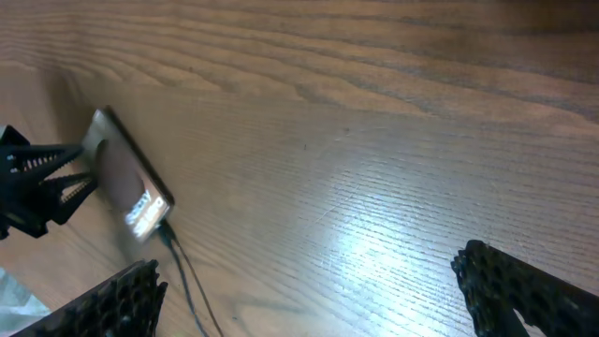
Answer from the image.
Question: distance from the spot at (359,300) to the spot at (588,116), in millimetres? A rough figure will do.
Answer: 186

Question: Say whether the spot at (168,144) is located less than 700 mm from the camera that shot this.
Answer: Yes

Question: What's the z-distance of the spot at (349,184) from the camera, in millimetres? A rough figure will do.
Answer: 229

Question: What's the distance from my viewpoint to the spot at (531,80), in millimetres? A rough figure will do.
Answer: 166

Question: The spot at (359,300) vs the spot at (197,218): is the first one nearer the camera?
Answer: Yes

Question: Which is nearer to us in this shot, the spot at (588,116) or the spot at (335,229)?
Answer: spot at (588,116)

